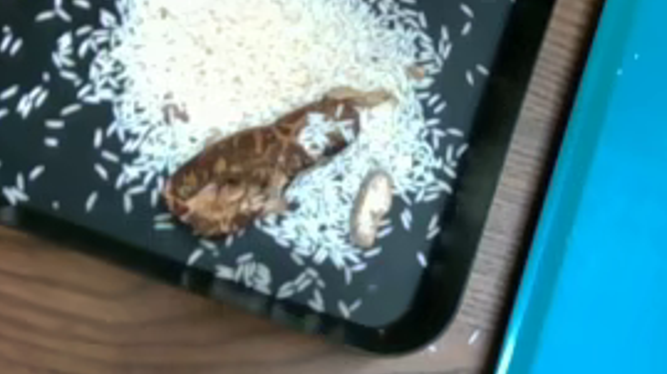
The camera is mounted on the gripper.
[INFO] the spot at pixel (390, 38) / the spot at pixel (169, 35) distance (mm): 85
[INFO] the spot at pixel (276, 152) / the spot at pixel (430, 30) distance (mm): 85
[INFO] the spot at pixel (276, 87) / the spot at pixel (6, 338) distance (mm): 129
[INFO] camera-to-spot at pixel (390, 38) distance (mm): 317
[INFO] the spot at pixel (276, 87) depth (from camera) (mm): 311
